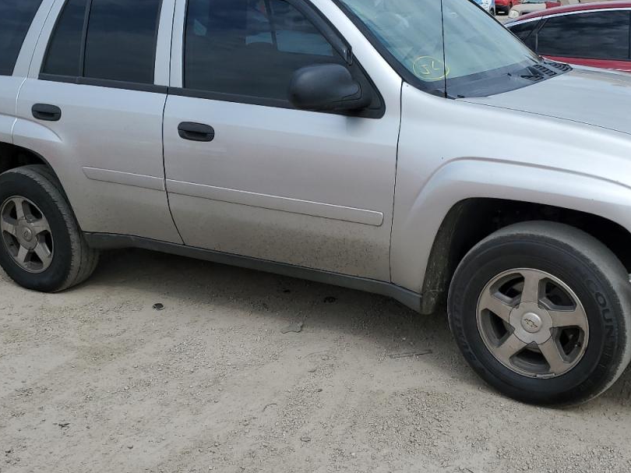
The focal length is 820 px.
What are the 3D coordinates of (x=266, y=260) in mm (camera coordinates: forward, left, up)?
(4236, 246, -123)

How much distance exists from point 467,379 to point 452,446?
0.56 meters

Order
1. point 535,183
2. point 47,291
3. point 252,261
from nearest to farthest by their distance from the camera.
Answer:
point 535,183, point 252,261, point 47,291

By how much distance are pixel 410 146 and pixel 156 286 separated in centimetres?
231

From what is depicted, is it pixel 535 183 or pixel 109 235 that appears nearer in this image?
pixel 535 183

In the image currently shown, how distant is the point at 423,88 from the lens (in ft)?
11.8

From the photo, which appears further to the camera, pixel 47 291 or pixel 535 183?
pixel 47 291

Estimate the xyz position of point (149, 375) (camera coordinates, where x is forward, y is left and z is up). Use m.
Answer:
(4.06, 0.80, -0.67)

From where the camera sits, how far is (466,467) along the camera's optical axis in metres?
3.12

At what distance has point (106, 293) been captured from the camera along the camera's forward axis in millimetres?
5161

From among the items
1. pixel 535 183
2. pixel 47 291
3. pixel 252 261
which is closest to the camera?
pixel 535 183

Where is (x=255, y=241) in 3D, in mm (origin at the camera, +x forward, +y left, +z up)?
(4182, 297, -24)

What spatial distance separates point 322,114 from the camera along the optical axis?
3.78 m

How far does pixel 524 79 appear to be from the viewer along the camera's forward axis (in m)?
4.05

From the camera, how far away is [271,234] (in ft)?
13.4

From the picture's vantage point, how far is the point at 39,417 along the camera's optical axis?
372 centimetres

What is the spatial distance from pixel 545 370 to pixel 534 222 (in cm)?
63

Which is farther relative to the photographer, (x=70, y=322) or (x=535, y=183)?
(x=70, y=322)

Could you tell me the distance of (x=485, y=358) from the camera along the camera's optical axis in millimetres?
3539

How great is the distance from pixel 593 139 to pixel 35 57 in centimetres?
319

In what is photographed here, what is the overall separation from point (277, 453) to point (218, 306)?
1.67m

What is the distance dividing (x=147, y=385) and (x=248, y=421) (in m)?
0.64

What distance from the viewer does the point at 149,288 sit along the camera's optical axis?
5209mm
